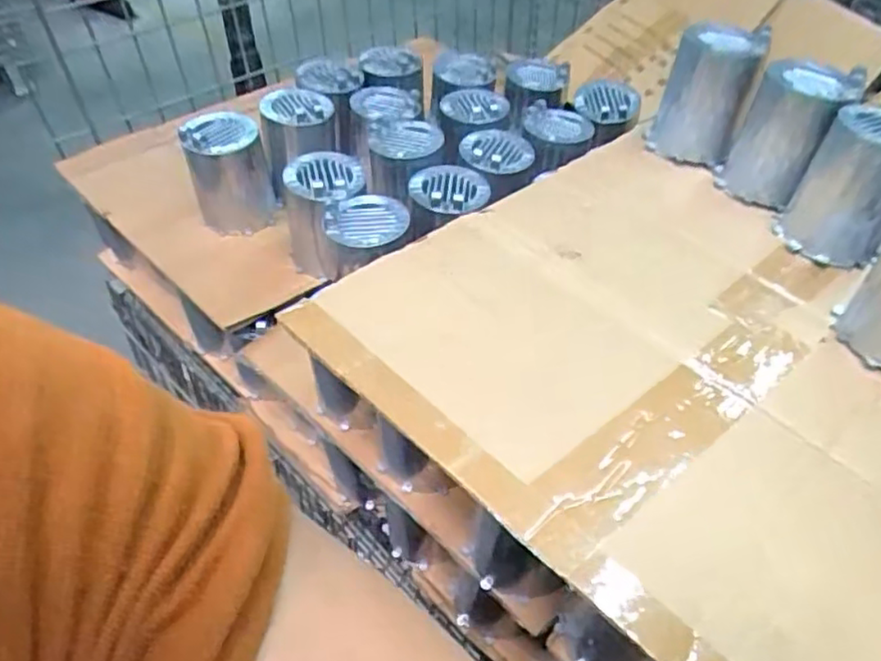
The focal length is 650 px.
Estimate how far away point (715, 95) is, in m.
0.653
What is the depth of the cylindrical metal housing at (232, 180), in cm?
78.7
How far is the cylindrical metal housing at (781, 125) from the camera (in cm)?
63.5
